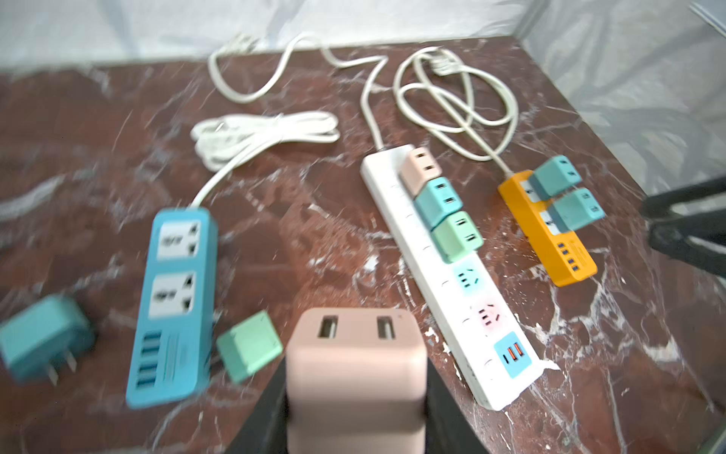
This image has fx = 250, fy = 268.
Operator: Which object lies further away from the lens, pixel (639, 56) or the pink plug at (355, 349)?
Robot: Pixel (639, 56)
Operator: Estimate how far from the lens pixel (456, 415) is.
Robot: 6.6cm
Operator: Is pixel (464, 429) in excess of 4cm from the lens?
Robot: Yes
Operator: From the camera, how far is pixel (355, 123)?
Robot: 39.8cm
